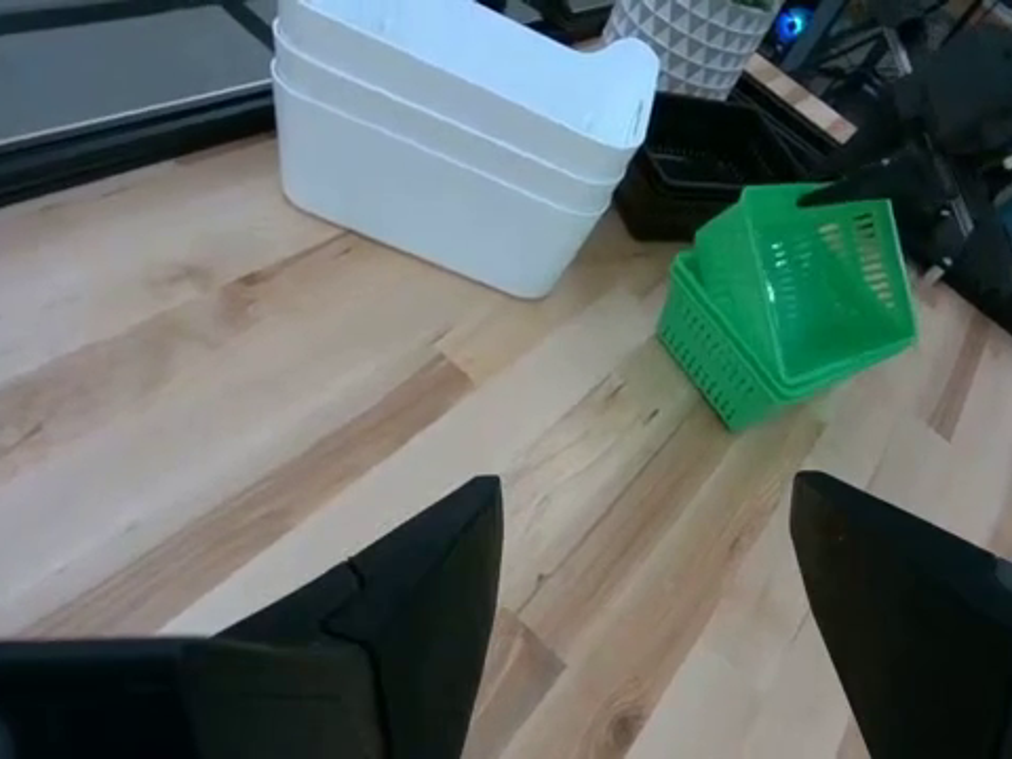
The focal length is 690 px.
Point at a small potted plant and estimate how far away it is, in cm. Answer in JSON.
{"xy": [701, 32], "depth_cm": 56.7}
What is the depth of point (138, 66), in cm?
166.0
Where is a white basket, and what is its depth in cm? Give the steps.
Location: (370, 180)
Edges: (279, 133), (569, 265)
Apparent size = sqrt((569 - 279)^2 + (265 - 133)^2) = 319 px
True size ≈ 17.6 cm
Depth = focal length * true size / apparent size = 690 * 17.6 / 319 = 38.1 cm
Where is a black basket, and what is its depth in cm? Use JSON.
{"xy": [711, 150], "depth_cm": 60.8}
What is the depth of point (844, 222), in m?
0.424
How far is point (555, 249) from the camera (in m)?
0.403
